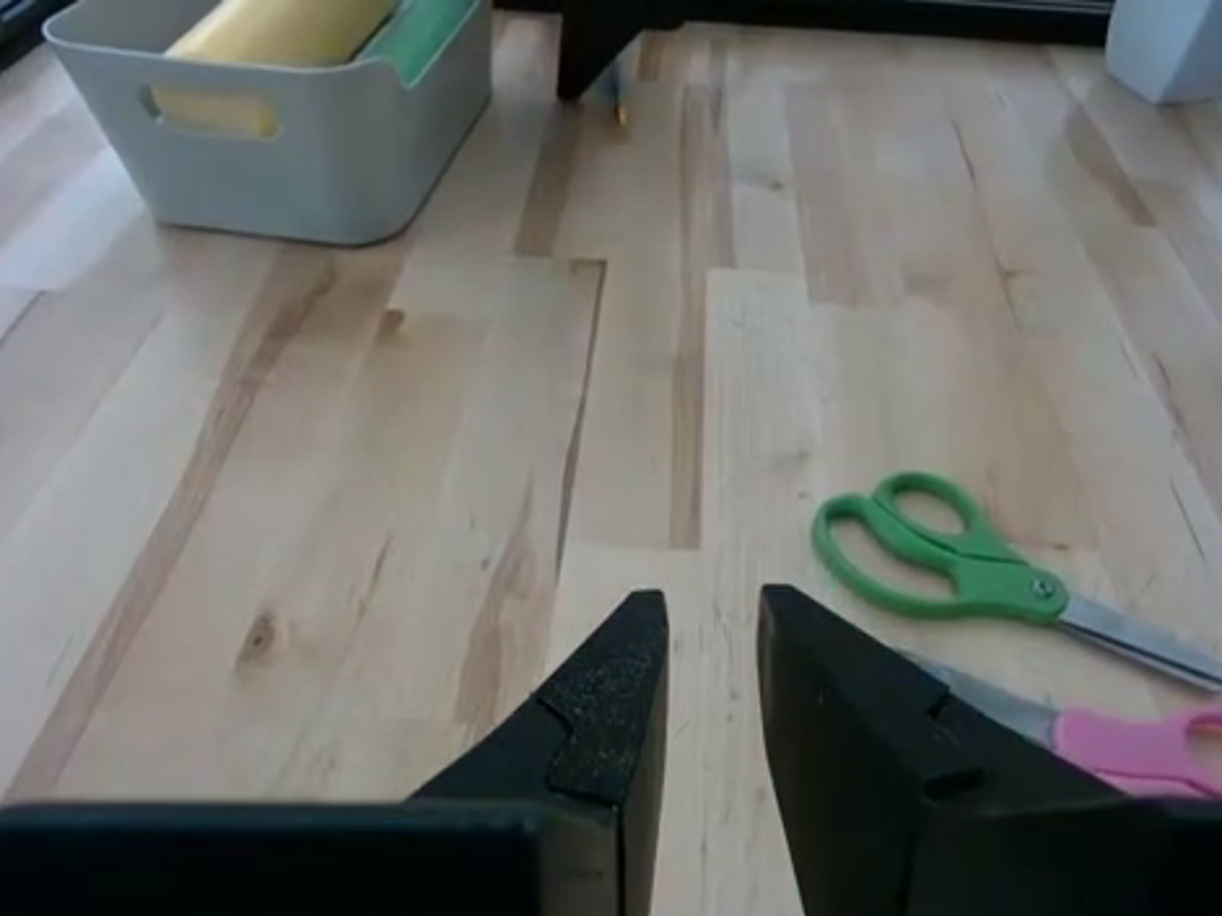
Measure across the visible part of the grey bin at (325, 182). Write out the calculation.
Physical size ≈ 16.8 cm
Edges: (97, 121), (473, 121)
Size in pixels = 473 - 97 = 376 px
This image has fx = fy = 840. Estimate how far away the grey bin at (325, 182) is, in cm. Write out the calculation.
Distance = focal length · physical size / size in pixels = 840 · 16.8 / 376 = 37.5 cm
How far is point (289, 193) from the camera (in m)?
0.350
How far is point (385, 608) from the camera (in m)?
0.252
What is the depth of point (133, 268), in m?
0.359
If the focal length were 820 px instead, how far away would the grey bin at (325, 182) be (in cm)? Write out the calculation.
Distance = focal length · physical size / size in pixels = 820 · 16.8 / 376 = 36.6 cm
